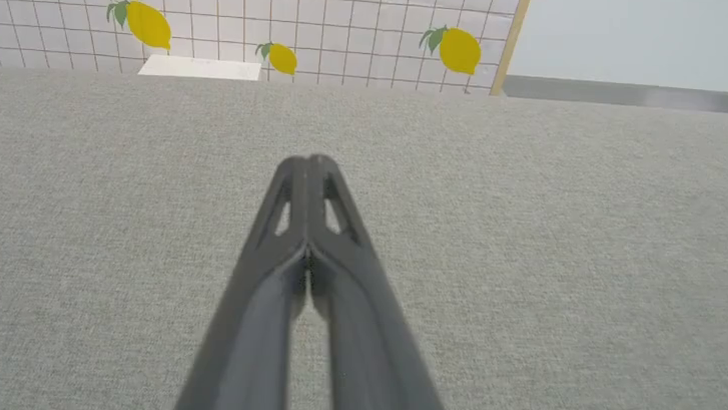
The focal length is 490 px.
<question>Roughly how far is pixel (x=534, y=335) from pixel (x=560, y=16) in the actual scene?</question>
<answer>Approximately 1037 millimeters.</answer>
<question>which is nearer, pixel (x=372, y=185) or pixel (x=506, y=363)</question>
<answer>Pixel (x=506, y=363) is closer to the camera.</answer>
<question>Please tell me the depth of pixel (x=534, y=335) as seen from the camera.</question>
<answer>Close to 251 millimeters.</answer>
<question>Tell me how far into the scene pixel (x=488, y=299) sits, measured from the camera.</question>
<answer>262 millimeters or so.</answer>
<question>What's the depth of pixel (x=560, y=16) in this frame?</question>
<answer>The depth is 1101 millimeters.</answer>
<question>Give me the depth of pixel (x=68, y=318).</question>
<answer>Around 210 millimeters.</answer>
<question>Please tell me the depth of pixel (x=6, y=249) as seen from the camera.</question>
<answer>The camera is 230 millimeters from pixel (x=6, y=249).</answer>
